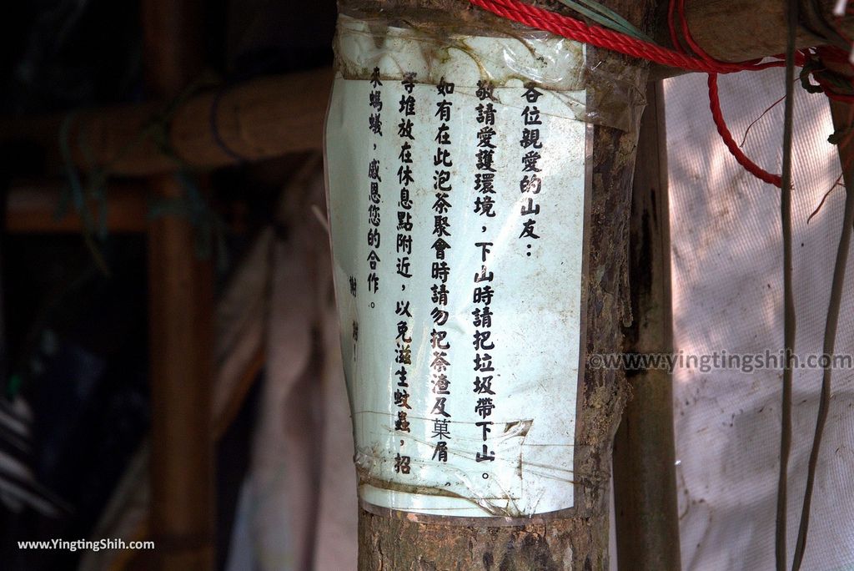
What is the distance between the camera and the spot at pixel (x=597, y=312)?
Roughly 28.9 in.
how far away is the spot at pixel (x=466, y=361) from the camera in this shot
27.9 in or so.
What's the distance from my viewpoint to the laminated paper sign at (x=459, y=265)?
Roughly 28.0 in.
